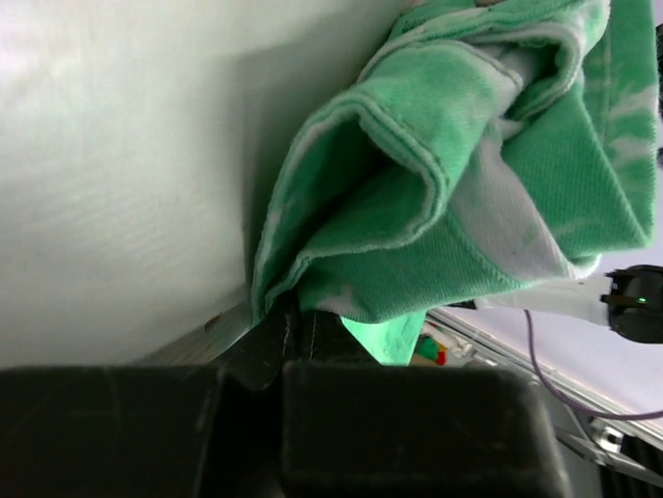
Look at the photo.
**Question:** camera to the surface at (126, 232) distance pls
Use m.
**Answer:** 0.065 meters

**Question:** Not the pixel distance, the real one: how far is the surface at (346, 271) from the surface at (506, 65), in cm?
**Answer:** 6.5 centimeters

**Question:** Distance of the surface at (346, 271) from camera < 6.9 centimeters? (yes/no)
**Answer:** No

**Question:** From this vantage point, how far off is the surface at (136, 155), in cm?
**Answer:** 5.9 centimeters

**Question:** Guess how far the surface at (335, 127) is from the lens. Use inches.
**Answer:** 3.4 inches

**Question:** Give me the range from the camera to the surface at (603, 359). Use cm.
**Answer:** 84.0 centimeters

